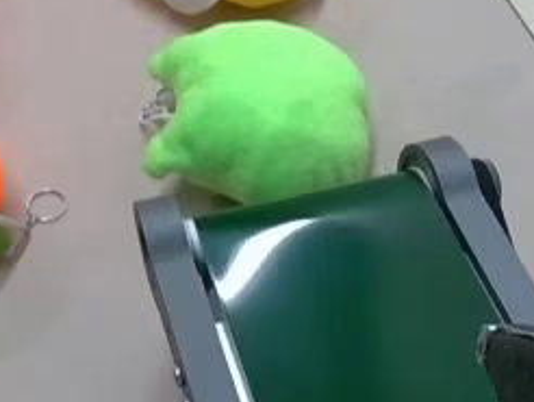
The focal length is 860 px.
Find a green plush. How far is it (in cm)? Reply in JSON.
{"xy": [263, 118], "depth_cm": 33.0}
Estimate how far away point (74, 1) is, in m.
0.438
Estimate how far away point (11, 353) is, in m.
0.331
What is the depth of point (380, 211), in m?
0.281
